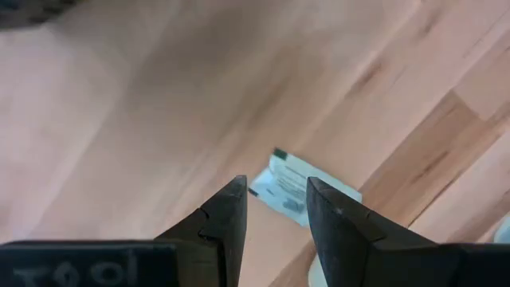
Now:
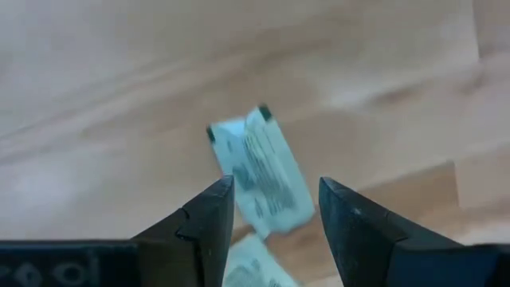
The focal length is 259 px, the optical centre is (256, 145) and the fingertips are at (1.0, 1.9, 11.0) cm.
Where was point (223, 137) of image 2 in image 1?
[262, 188]
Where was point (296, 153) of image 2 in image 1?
[322, 167]
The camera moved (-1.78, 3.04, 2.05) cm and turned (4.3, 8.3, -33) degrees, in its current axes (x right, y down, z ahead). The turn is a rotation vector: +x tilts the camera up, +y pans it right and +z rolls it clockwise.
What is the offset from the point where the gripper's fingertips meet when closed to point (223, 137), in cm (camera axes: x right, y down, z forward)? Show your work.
In image 1: (262, 188)
Lens distortion: small
Corrected for the turn = (262, 188) rotated by (-4.3, -8.3, 33) degrees = (195, 193)
Shift in y = 193 - 137 = 56 px
Pixels from centre = 193 - 145 = 48 px
Depth = (focal length * move down - pixels from centre * move ahead) / shift = (259 * 3.04 - 48 * 2.05) / 56 = (787.36 - 98.4) / 56 = 688.96 / 56 = 12.3 cm
Right of the camera = (x - centre x) * depth / focal length = (223 - 256) * 12.3 / 259 = -1.6 cm
Down from the camera = (y - centre y) * depth / focal length = (137 - 145) * 12.3 / 259 = -0.4 cm
Offset = (right, down, depth) - fingertips = (-1.6, -0.4, 12.3) - (1.0, 1.9, 11.0) = (-2.6, -2.3, 1.3) cm
If I closed now, would that point be between the fingertips? no
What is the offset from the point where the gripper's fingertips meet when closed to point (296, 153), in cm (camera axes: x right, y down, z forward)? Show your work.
In image 1: (322, 167)
Lens distortion: small
Corrected for the turn = (322, 167) rotated by (-4.3, -8.3, 33) degrees = (258, 207)
Shift in y = 207 - 153 = 54 px
Pixels from centre = 207 - 145 = 62 px
Depth = (focal length * move down - pixels from centre * move ahead) / shift = (259 * 3.04 - 62 * 2.05) / 54 = (787.36 - 127.1) / 54 = 660.26 / 54 = 12.2 cm
Right of the camera = (x - centre x) * depth / focal length = (296 - 256) * 12.2 / 259 = 1.9 cm
Down from the camera = (y - centre y) * depth / focal length = (153 - 145) * 12.2 / 259 = 0.4 cm
Offset = (right, down, depth) - fingertips = (1.9, 0.4, 12.2) - (1.0, 1.9, 11.0) = (0.9, -1.5, 1.2) cm
If I closed now, would that point be between the fingertips? no
